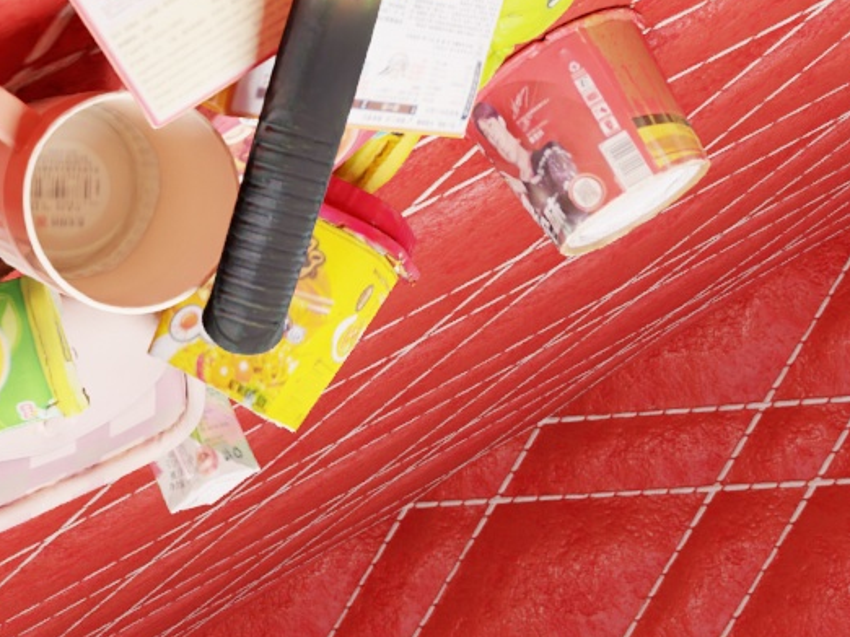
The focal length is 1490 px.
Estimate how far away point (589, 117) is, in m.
0.88
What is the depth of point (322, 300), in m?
0.73
